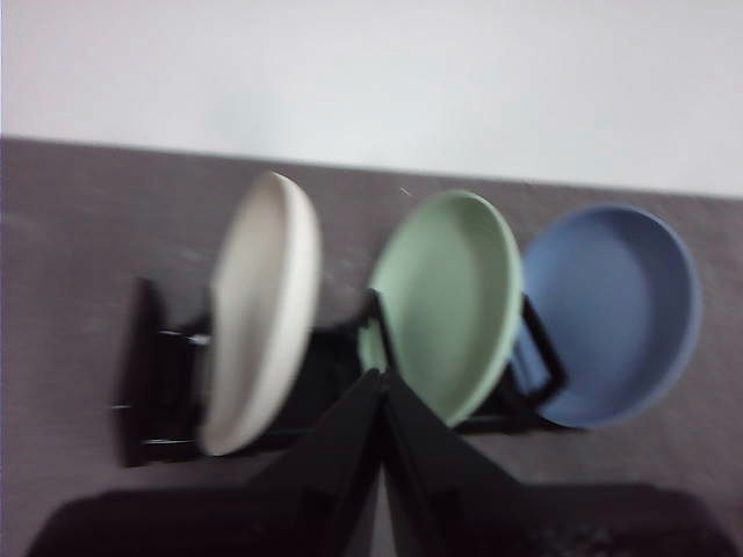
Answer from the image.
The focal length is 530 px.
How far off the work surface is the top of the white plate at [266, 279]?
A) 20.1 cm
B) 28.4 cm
A) 20.1 cm
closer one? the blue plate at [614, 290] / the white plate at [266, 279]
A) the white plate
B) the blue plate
A) the white plate
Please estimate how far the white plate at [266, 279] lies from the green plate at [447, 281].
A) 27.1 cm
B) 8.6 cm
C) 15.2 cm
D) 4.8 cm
C) 15.2 cm
